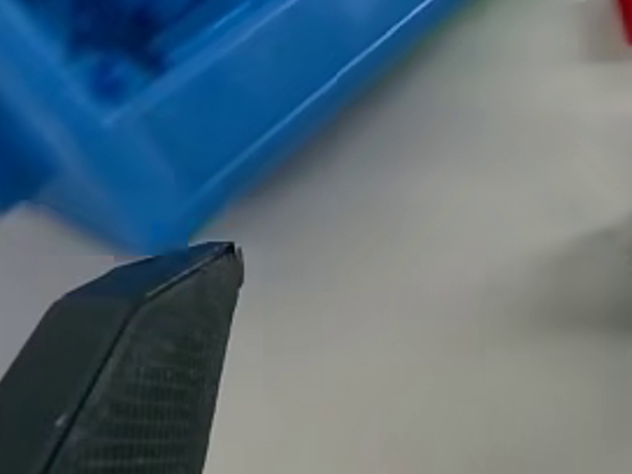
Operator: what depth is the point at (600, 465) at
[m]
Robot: From the viewpoint of this photo, the point at (600, 465) is 0.168m away.
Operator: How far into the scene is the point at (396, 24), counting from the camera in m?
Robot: From the viewpoint of this photo, the point at (396, 24) is 0.227m away.
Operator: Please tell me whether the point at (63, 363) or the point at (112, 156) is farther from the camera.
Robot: Comparing the point at (63, 363) with the point at (112, 156), the object at greater depth is the point at (112, 156).
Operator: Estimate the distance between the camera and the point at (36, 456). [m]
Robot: The point at (36, 456) lies at roughly 0.066m from the camera.
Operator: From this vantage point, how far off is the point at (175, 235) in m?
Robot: Looking through the camera, the point at (175, 235) is about 0.193m away.
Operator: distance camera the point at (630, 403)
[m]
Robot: In camera coordinates, the point at (630, 403) has a depth of 0.177m.
